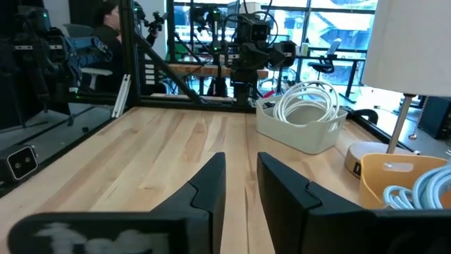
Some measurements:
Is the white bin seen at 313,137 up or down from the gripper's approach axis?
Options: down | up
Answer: down
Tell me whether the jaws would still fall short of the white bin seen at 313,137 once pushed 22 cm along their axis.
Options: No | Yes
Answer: Yes
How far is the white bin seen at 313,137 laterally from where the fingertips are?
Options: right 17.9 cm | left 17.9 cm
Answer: right 17.9 cm
